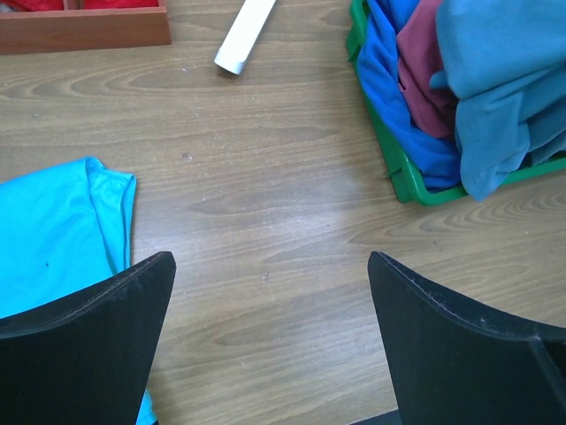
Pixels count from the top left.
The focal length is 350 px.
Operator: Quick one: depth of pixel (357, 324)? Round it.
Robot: Approximately 37 cm.
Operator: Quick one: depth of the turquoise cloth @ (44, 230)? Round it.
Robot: Approximately 30 cm.
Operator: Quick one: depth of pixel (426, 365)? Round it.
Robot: Approximately 9 cm.
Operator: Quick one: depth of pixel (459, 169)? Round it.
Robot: Approximately 37 cm.
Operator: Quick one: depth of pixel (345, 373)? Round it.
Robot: Approximately 36 cm.
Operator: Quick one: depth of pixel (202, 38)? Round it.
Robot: Approximately 40 cm.
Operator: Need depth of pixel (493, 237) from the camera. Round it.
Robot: Pixel (493, 237) sits about 43 cm away.
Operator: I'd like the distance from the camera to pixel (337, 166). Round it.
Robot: About 40 cm.
